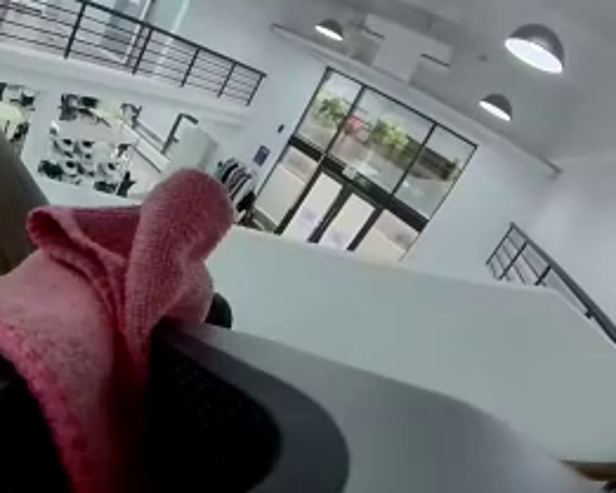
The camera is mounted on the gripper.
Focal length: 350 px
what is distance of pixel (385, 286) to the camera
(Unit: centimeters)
148.0
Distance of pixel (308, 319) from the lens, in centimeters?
160.4
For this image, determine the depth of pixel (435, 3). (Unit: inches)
177.8
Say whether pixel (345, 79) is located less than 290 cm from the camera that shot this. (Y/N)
N
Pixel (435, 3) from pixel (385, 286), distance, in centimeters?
476.0
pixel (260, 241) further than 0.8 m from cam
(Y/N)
Y
